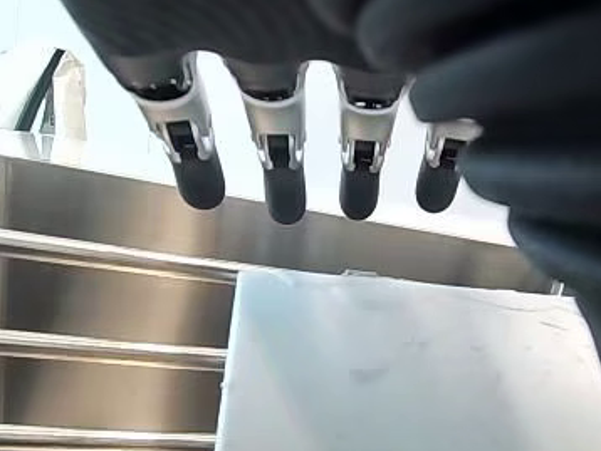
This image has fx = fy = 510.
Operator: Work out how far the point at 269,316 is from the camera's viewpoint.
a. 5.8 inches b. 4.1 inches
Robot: b. 4.1 inches
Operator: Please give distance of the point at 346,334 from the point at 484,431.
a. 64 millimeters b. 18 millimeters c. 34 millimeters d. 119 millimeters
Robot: c. 34 millimeters
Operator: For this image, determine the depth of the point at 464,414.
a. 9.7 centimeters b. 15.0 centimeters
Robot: a. 9.7 centimeters
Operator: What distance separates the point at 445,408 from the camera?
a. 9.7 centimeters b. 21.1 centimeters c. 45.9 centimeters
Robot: a. 9.7 centimeters
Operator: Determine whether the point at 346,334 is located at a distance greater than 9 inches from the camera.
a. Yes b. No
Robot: b. No
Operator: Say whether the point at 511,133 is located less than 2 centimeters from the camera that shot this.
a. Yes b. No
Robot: b. No
